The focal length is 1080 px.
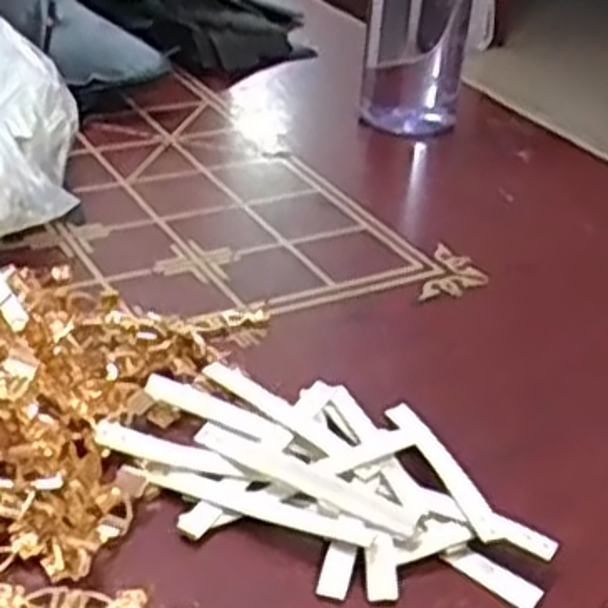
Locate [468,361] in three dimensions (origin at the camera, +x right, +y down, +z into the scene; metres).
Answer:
(0.079, 0.028, 0.518)

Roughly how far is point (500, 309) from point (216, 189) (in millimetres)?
194

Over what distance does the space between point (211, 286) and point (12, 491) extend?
7.74 inches

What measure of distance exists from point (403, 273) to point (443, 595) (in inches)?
9.11

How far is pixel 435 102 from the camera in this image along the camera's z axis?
28.93 inches

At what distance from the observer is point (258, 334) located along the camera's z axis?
0.514 meters

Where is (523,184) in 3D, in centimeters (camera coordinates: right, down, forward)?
(13.8, -7.5, 68.1)

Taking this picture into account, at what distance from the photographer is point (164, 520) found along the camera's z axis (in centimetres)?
39.8

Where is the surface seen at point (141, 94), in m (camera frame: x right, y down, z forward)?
(-0.115, -0.149, 0.766)

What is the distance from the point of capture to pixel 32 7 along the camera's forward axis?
28.68 inches

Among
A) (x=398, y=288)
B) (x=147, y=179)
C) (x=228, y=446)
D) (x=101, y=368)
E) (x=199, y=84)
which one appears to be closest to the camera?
(x=228, y=446)

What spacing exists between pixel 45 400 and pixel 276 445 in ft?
0.307

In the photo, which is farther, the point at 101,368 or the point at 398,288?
the point at 398,288

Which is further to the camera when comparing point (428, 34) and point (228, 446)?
point (428, 34)

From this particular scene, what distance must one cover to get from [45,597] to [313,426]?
0.129 metres

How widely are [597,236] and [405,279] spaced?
0.460 ft

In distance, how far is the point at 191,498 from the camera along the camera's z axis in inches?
15.96

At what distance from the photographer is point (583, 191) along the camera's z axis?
0.682 meters

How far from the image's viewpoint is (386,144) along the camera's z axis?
732 millimetres

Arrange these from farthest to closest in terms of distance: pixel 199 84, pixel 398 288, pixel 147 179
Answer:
1. pixel 199 84
2. pixel 147 179
3. pixel 398 288

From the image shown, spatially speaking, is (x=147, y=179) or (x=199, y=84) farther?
(x=199, y=84)

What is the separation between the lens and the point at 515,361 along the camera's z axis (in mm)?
526

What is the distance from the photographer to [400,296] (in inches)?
21.73
